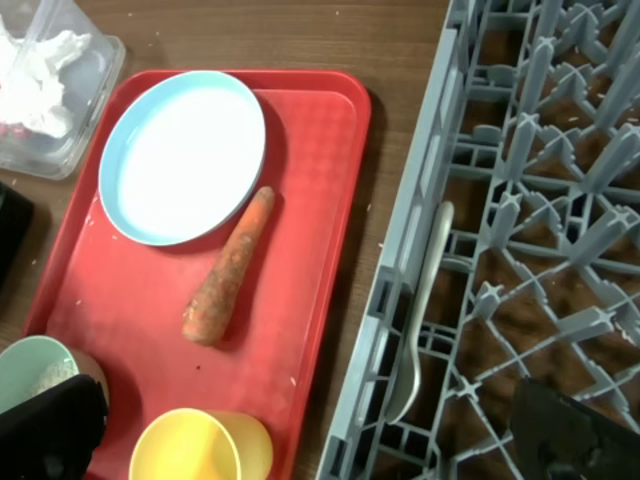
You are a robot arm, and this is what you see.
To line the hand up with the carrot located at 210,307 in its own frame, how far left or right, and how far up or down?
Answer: It's 0.077 metres left and 0.121 metres down in the gripper's frame.
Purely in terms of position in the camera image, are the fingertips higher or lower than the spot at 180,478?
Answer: In the camera image, the fingertips appear higher than the spot at 180,478.
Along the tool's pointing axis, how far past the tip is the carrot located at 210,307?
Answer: Close to 0.218 metres.
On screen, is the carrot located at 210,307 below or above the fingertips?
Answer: In the image, the carrot located at 210,307 is above the fingertips.
